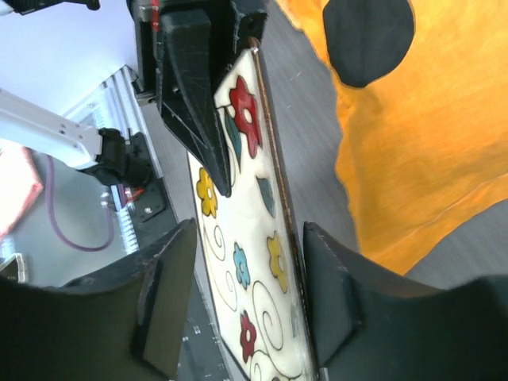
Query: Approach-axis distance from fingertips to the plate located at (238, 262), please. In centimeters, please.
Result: 3.2 cm
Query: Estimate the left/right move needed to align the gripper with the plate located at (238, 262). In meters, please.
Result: left 0.011 m
